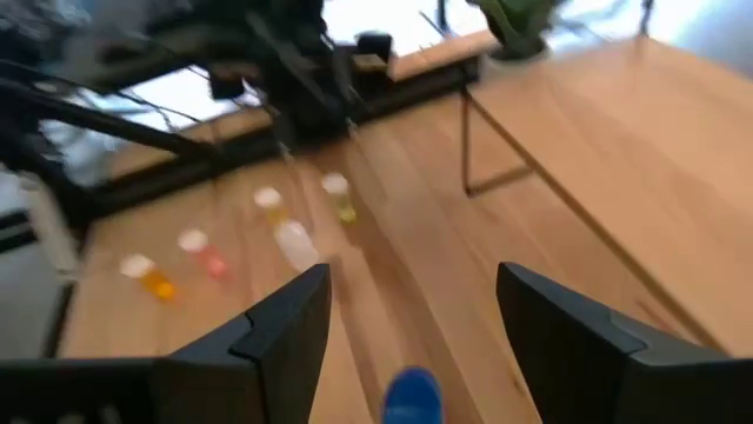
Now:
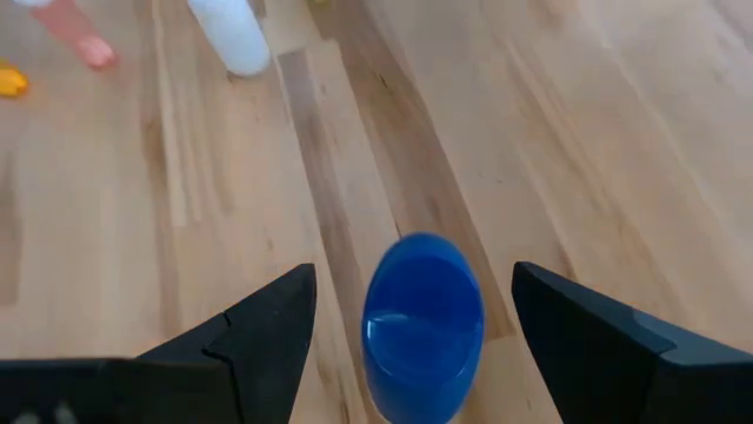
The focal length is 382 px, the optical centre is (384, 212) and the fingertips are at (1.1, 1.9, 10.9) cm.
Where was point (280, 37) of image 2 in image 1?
[324, 245]
